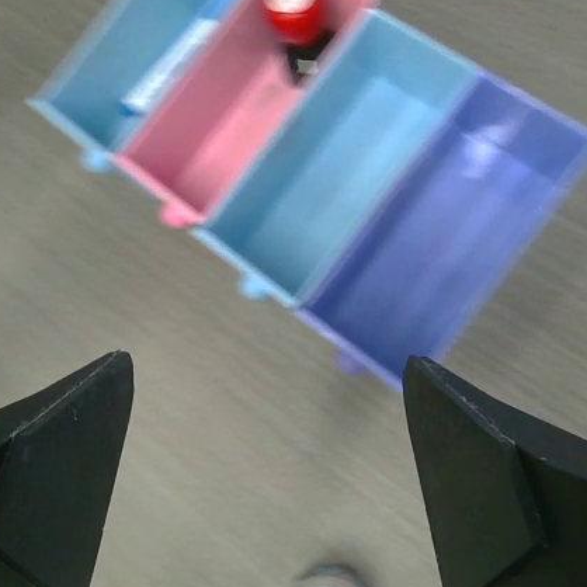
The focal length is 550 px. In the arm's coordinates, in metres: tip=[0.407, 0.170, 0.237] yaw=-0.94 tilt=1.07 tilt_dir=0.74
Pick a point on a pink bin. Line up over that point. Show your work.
Pink bin: at (219, 118)
Spot straight below the gripper: (332, 389)
Offset right in the image ≈ -0.078 m
Offset up in the image ≈ 0.190 m
Image right, in the arm's axes = (cos(yaw), sin(yaw)) = (cos(-0.94), sin(-0.94)) = (0.590, -0.808)
Image up, in the arm's axes = (-sin(yaw), cos(yaw)) = (0.808, 0.590)
Move = offset right × image right + offset up × image up = -0.078 × (0.590, -0.808) + 0.190 × (0.808, 0.590) = (0.108, 0.175) m
New position = tip + move = (0.407, 0.170) + (0.108, 0.175) = (0.515, 0.345) m
Distance to move = √(0.108² + 0.175²) = 0.206 m
Lined up before moving (within 0.02 m)? 0.206 ≥ 0.02, so no
